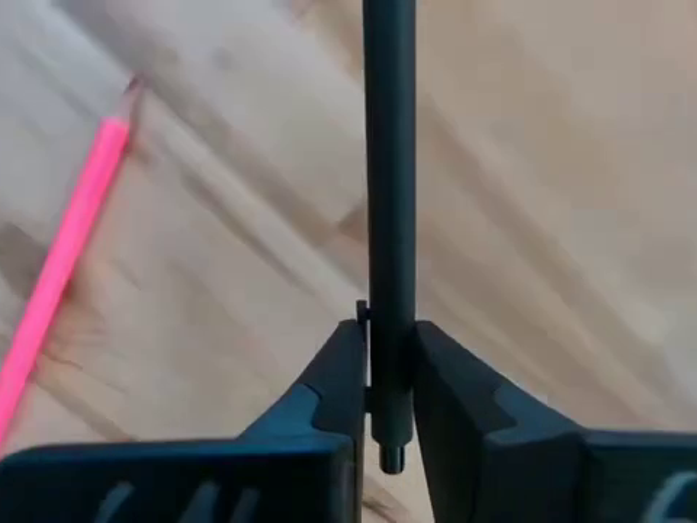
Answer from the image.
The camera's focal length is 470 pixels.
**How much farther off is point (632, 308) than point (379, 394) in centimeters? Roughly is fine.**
5

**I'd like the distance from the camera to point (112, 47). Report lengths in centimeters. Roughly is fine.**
14

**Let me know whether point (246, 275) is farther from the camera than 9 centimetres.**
Yes

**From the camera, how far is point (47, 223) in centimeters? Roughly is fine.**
14

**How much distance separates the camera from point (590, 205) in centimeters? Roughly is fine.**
15

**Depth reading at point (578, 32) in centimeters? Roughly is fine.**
14

